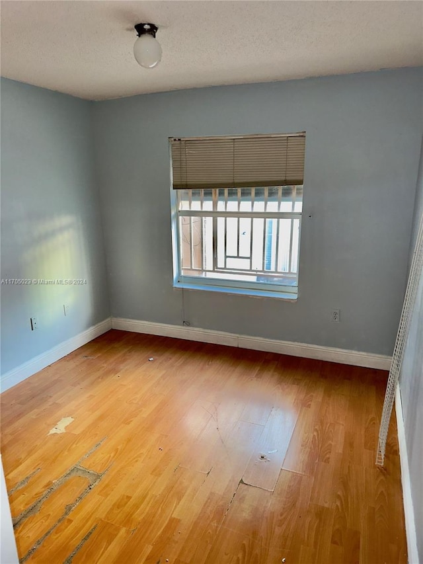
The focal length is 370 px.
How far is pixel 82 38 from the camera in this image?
1.98 m

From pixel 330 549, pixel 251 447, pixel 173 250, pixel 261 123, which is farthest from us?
pixel 173 250

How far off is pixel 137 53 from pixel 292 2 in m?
0.77

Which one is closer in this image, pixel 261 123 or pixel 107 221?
pixel 261 123

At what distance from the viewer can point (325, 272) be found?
3.13 m

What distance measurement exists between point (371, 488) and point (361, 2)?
7.71 ft

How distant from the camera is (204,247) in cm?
364

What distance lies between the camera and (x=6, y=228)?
2.82 m

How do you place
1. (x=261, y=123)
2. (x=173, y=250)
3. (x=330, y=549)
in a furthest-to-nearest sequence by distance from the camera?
(x=173, y=250) > (x=261, y=123) > (x=330, y=549)

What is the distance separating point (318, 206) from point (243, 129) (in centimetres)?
91

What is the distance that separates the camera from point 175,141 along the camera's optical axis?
338 centimetres

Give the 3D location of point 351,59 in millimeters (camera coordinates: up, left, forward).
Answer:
(1444, -910, 2371)

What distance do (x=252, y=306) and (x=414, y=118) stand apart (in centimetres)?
195

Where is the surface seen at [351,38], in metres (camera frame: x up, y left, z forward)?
(1.34, -0.77, 2.02)

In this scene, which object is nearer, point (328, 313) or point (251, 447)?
point (251, 447)

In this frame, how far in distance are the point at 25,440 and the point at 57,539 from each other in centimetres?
83

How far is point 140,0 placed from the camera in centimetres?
157

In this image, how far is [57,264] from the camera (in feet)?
10.9

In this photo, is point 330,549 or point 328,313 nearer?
point 330,549

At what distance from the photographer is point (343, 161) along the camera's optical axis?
2.88 metres

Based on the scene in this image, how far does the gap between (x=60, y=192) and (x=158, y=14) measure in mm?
2004

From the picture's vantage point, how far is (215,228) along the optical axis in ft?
11.6

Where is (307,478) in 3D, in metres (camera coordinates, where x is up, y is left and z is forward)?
(-1.08, -0.53, 2.02)
